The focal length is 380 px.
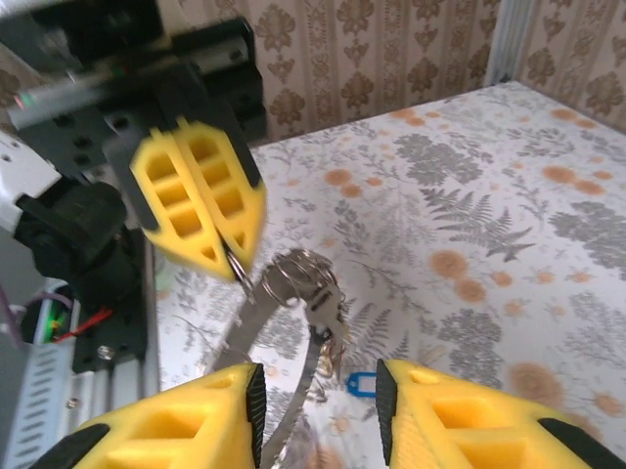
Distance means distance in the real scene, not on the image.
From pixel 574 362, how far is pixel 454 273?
0.440ft

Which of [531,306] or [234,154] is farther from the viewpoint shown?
[531,306]

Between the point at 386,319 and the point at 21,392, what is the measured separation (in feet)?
1.19

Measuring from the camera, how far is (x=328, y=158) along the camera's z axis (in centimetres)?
60.7

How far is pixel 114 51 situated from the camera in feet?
0.52

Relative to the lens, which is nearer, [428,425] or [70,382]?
[428,425]

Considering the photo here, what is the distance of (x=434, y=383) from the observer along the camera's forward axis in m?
0.08

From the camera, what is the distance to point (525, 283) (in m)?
0.40

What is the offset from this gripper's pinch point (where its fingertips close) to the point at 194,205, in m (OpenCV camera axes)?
(-0.049, -0.047, 0.056)

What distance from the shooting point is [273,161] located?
61.6 centimetres

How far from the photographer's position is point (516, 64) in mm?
777

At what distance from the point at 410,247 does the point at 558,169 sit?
26.4cm

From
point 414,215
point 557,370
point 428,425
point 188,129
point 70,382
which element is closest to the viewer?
point 428,425

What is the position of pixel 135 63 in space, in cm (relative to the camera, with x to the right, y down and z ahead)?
(-7.5, -7.1, 15.7)

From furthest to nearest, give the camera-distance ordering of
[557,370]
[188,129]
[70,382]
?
[70,382], [557,370], [188,129]

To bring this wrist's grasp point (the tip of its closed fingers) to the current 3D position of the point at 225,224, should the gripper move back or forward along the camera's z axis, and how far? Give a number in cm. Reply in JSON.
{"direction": "forward", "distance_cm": 5.9}

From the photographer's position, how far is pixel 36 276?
47.8 centimetres

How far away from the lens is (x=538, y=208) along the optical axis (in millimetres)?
477

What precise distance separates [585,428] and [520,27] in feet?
2.40

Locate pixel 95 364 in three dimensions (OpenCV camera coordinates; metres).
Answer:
(-0.216, 0.128, 0.370)

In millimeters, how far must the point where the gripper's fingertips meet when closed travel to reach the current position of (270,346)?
294

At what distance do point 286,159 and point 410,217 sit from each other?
23.4 cm

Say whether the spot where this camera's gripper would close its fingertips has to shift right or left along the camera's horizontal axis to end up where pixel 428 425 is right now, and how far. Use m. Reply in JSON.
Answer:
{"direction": "right", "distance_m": 0.017}

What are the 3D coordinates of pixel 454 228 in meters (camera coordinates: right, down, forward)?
(0.170, -0.007, 0.467)

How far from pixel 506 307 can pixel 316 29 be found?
53.0 cm

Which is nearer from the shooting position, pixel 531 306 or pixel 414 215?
pixel 531 306

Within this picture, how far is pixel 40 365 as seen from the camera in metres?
0.38
